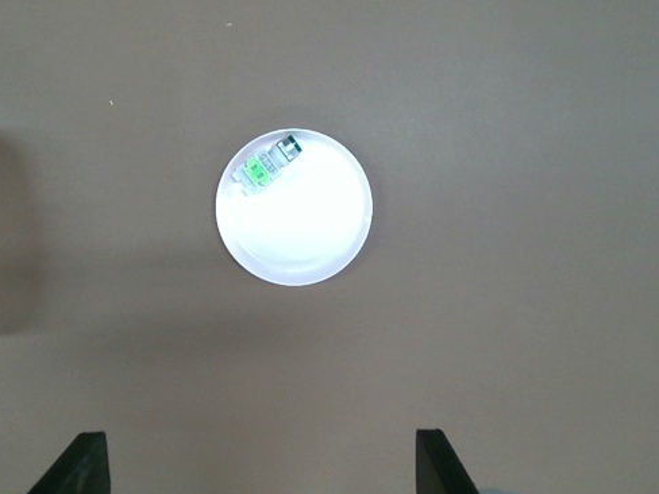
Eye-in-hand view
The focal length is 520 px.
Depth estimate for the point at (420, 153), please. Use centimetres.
62.5 cm.
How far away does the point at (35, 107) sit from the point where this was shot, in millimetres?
602 mm.
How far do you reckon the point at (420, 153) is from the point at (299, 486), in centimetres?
45.0 cm.
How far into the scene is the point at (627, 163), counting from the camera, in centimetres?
63.6 cm.
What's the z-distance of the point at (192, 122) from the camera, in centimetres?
61.2 cm.
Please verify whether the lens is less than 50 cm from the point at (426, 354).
No.
